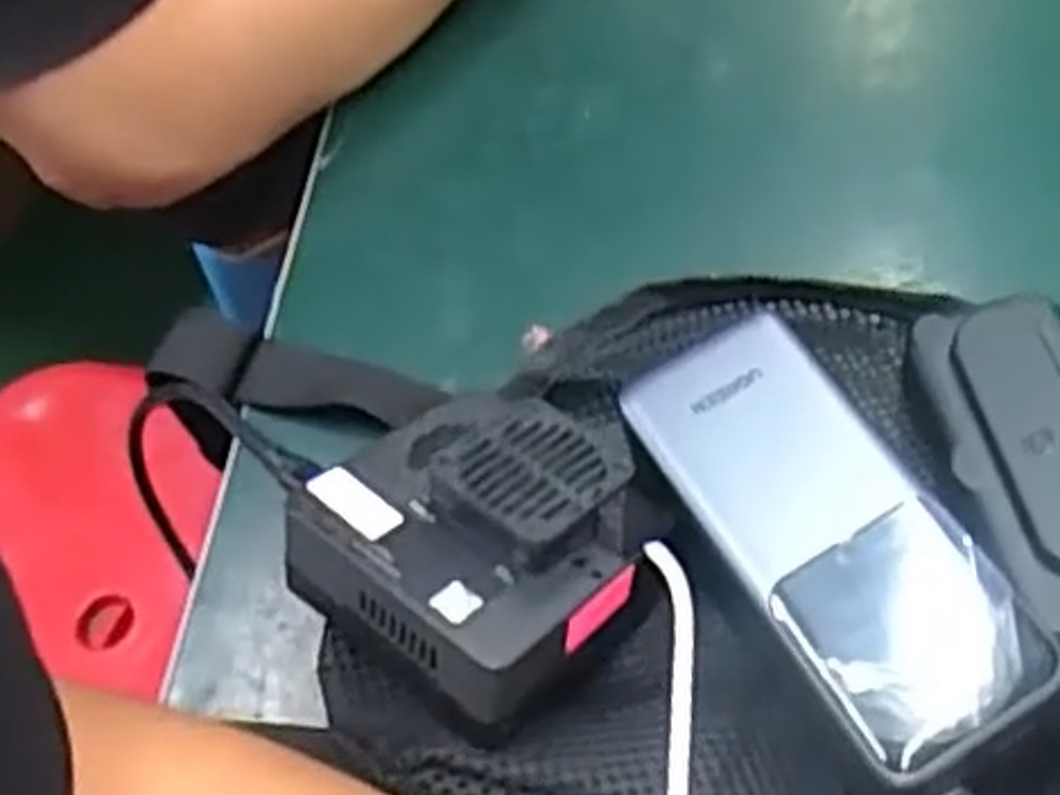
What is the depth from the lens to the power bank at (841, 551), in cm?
33.4
